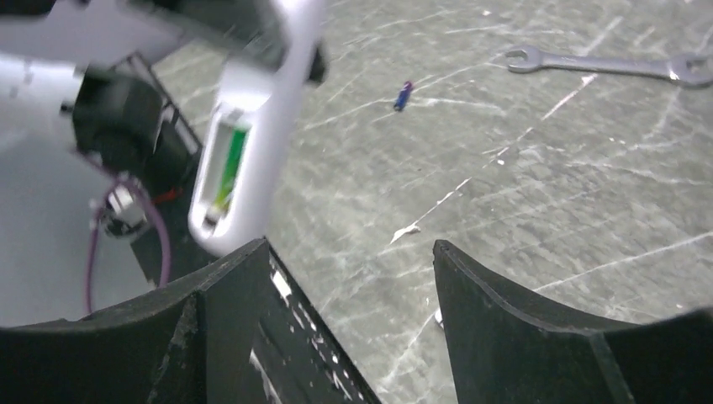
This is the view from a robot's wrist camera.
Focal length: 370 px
Of the surface at x=525, y=240 and the surface at x=514, y=332, the more remote from the camera is the surface at x=525, y=240.
The vector from the surface at x=50, y=48 to the surface at x=514, y=332 has a length of 0.723 m.
The surface at x=50, y=48 lies at roughly 0.536 m from the camera.
Looking at the surface at x=658, y=88 and the surface at x=181, y=107, the camera sits closer to the surface at x=658, y=88.
The surface at x=311, y=305 sits 0.367 m from the camera.
From the lens, the surface at x=268, y=236 is about 0.411 m away.
